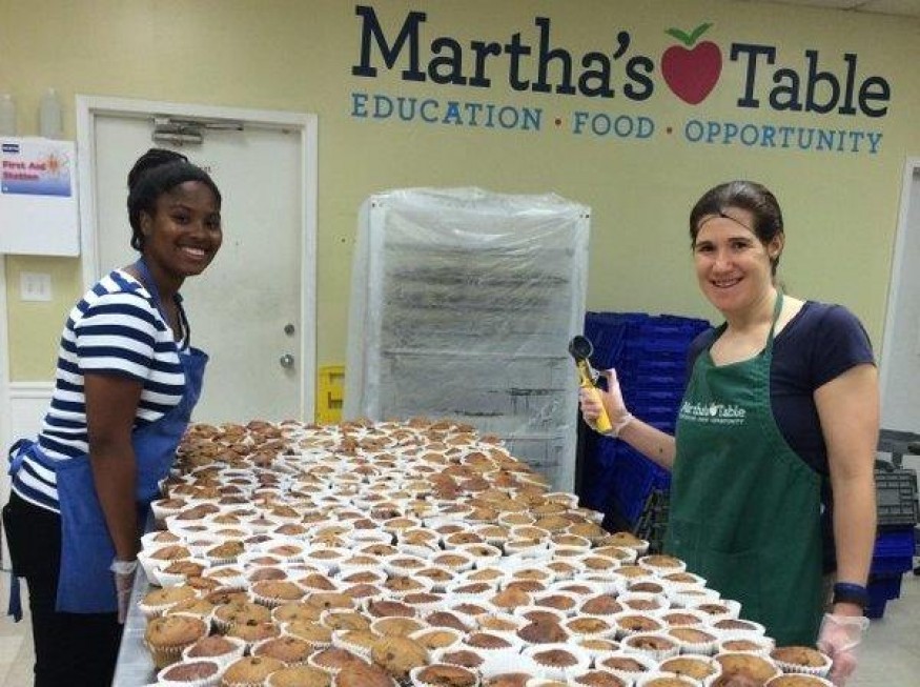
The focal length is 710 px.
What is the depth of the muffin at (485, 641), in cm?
107.4
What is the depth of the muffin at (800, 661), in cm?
104.4
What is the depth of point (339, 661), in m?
1.007
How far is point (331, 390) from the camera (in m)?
3.746
